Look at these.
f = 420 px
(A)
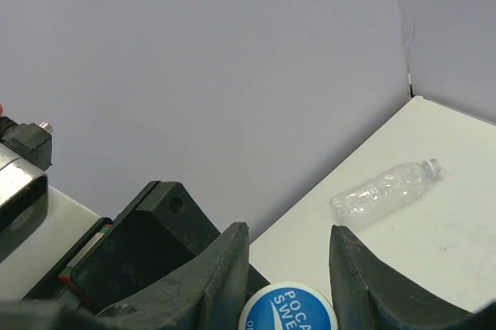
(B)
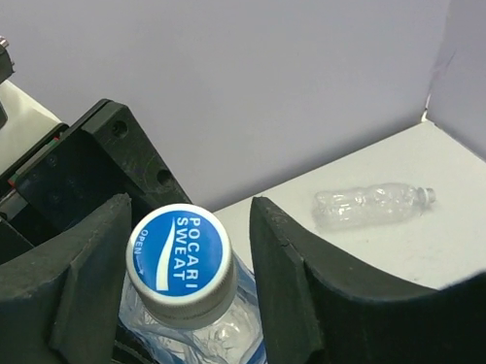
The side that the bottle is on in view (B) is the right.
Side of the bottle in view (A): right.
